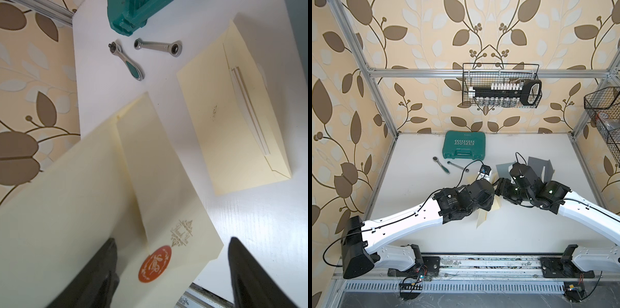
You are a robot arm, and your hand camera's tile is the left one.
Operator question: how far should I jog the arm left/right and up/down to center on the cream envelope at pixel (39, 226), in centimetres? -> Left by 6.0 centimeters, up by 2.4 centimeters
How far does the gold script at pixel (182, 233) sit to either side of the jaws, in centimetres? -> Right by 0.9 centimeters
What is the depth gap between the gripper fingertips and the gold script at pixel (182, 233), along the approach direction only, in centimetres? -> Around 3.2 centimeters
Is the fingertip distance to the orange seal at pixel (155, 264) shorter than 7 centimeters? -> Yes
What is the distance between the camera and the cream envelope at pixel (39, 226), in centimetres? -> Around 7.9 centimeters
